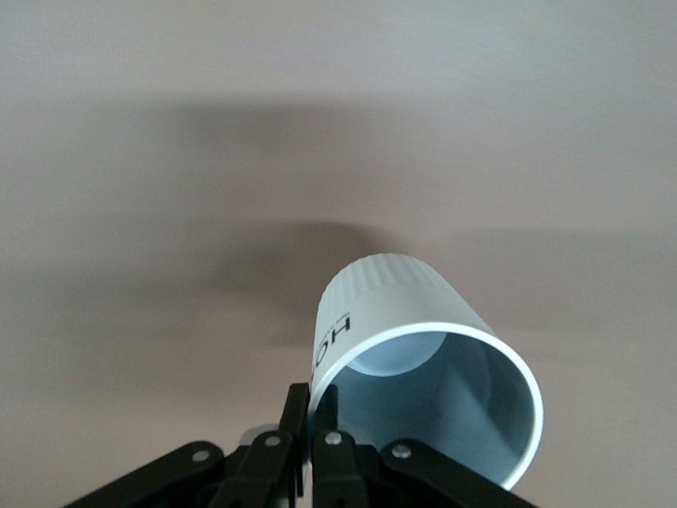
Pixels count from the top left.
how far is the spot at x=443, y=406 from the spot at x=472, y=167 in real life I get 156 millimeters.
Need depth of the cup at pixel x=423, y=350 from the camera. Estimated at 225 millimeters.
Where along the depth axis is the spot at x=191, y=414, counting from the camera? Approximately 374 millimeters.
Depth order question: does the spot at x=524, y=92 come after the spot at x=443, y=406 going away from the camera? yes
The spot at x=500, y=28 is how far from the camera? 238 millimeters.
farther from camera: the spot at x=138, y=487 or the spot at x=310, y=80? I'd go with the spot at x=310, y=80.
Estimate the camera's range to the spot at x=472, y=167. It's about 271 millimeters away.
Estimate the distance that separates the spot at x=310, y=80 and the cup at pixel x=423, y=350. Estimated: 178 millimeters.
